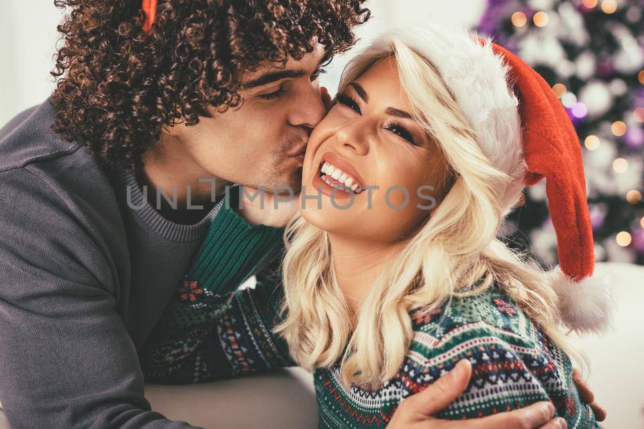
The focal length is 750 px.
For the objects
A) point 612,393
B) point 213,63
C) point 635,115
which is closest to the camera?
point 213,63

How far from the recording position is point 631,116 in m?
3.46

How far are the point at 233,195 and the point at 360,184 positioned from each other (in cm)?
35

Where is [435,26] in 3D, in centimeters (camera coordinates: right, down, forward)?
(20, -33, 130)

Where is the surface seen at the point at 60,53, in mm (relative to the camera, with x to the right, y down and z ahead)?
(-505, -312, 1406)

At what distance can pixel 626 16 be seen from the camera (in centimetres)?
346

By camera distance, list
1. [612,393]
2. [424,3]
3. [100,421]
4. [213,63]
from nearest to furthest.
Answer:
[100,421], [213,63], [612,393], [424,3]

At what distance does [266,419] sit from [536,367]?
518 millimetres

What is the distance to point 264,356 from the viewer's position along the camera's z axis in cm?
149

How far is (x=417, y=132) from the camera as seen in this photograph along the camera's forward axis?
1.23 m

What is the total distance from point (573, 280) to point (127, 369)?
0.77 metres

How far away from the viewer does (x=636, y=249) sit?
3.50m

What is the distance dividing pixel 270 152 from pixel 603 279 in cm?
63

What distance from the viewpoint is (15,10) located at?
183 inches

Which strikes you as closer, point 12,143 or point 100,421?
point 100,421

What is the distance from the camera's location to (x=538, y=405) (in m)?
1.03

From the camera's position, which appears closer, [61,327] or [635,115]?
[61,327]

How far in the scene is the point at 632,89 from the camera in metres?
3.45

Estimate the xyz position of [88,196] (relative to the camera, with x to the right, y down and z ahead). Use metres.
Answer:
(-0.40, -0.03, 1.24)

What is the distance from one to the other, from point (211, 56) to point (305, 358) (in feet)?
1.87

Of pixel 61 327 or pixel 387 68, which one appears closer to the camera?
pixel 61 327

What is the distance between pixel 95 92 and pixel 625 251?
2900 millimetres

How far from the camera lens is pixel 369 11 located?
4.87 feet
